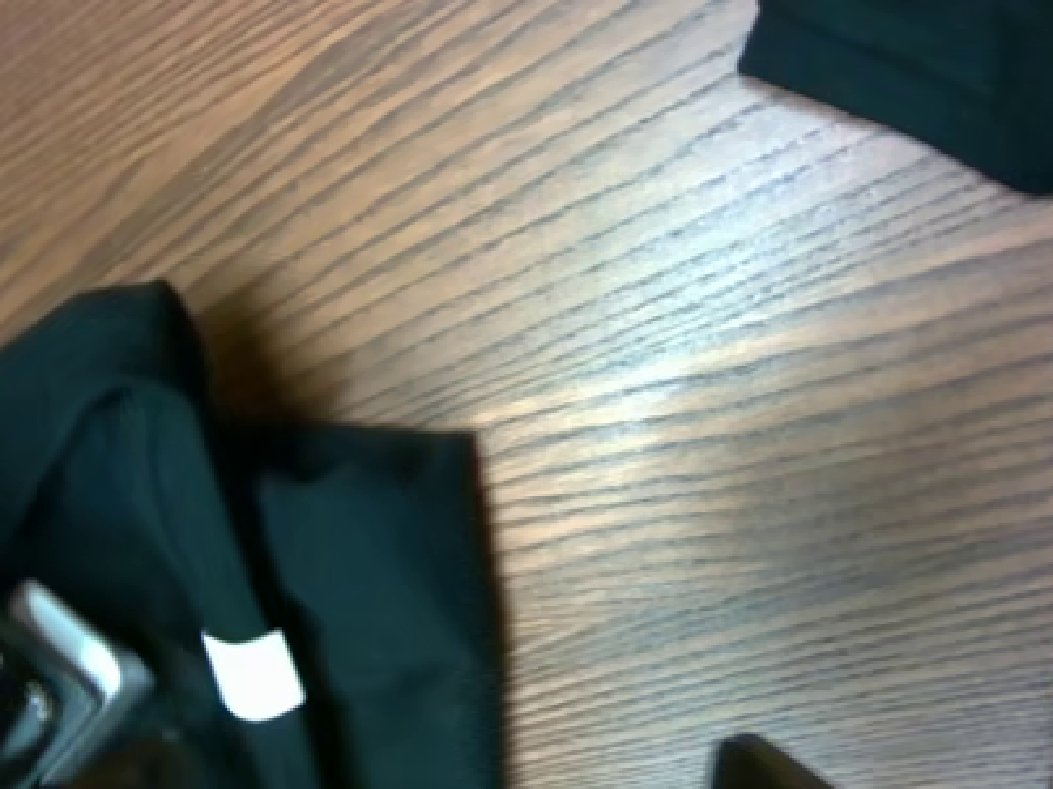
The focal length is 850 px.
The true width of the small white label near 254,667 is 2.3 cm.
